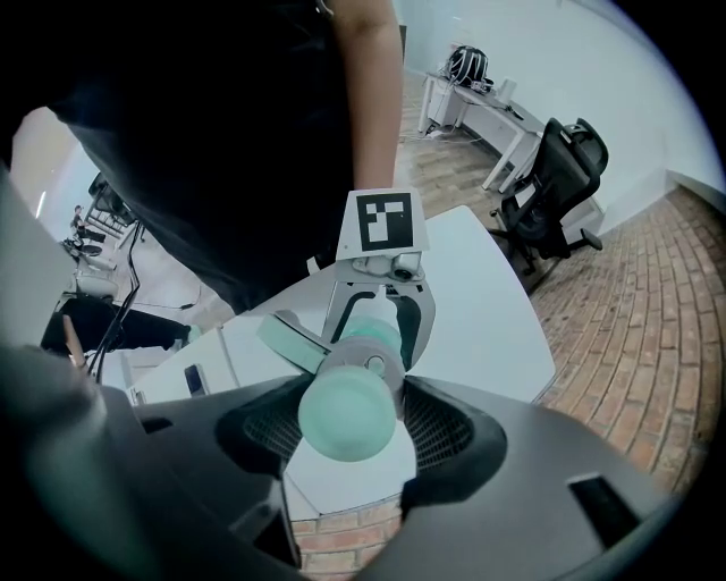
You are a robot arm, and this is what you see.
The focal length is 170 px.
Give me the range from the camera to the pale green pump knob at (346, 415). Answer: 5.9 cm
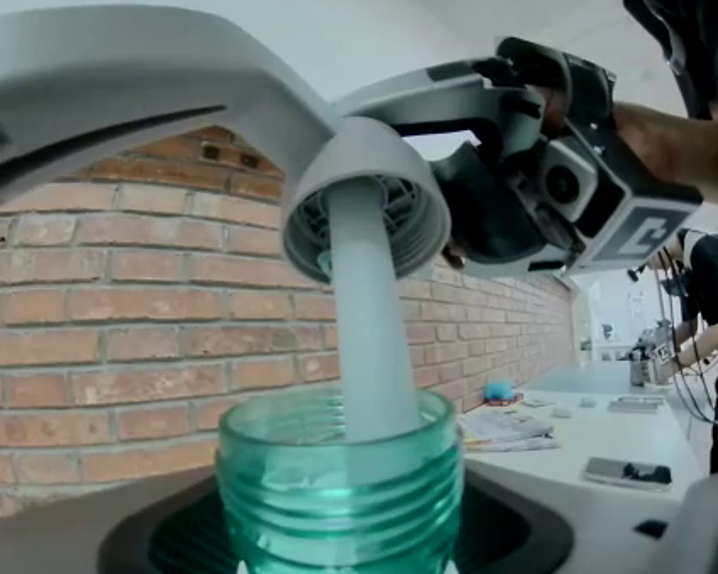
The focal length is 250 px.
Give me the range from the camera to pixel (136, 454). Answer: 23.9 cm
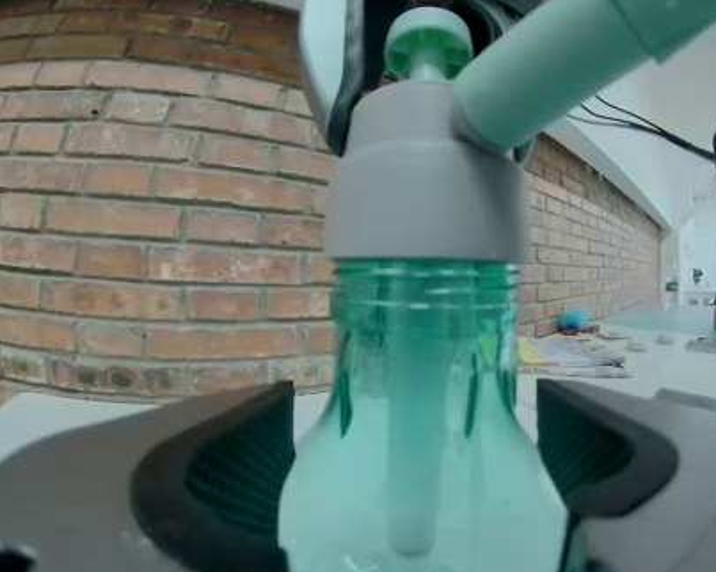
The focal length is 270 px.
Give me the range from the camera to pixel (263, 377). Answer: 43.7 cm
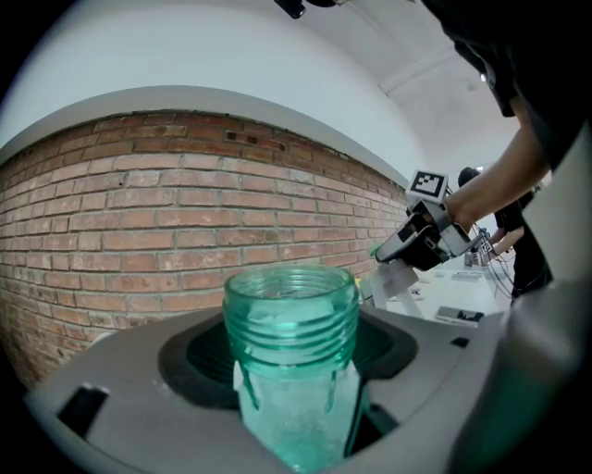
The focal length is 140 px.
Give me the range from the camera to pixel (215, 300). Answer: 35.2 cm
